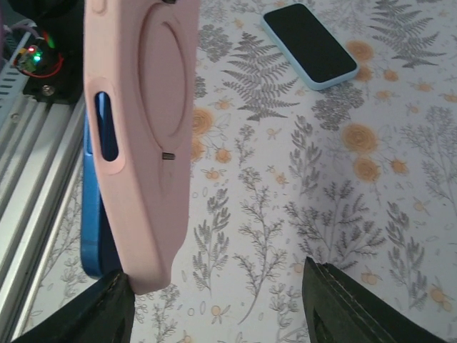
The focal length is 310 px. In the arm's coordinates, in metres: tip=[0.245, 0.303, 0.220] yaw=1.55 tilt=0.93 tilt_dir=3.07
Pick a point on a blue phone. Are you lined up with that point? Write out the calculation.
Blue phone: pixel (100, 260)
Where the gripper would land, going straight down: (214, 317)
Gap right in the picture ~ -0.039 m
Gap up in the picture ~ 0.006 m
Picture right, in the arm's axes = (cos(yaw), sin(yaw)) = (cos(1.55), sin(1.55)) = (0.021, 1.000)
Picture up, in the arm's axes = (-sin(yaw), cos(yaw)) = (-1.000, 0.021)
Move = gap right * picture right + gap up * picture up = -0.039 * (0.021, 1.000) + 0.006 * (-1.000, 0.021) = (-0.007, -0.039) m
Target = tip + move = (0.245, 0.303) + (-0.007, -0.039) = (0.238, 0.264) m
Length of the move = sqrt((-0.007)**2 + (-0.039)**2) = 0.040 m
Lined up (within 0.02 m)? 0.040 >= 0.02, so no
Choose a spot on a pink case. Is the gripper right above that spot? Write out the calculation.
Pink case: pixel (140, 31)
Where the gripper would land, going straight down: (214, 317)
Gap right in the picture ~ -0.030 m
Gap up in the picture ~ 0.072 m
Picture right, in the arm's axes = (cos(yaw), sin(yaw)) = (cos(1.55), sin(1.55)) = (0.021, 1.000)
Picture up, in the arm's axes = (-sin(yaw), cos(yaw)) = (-1.000, 0.021)
Move = gap right * picture right + gap up * picture up = -0.030 * (0.021, 1.000) + 0.072 * (-1.000, 0.021) = (-0.073, -0.028) m
Target = tip + move = (0.245, 0.303) + (-0.073, -0.028) = (0.172, 0.275) m
Length of the move = sqrt((-0.073)**2 + (-0.028)**2) = 0.078 m
Lined up (within 0.02 m)? 0.078 >= 0.02, so no
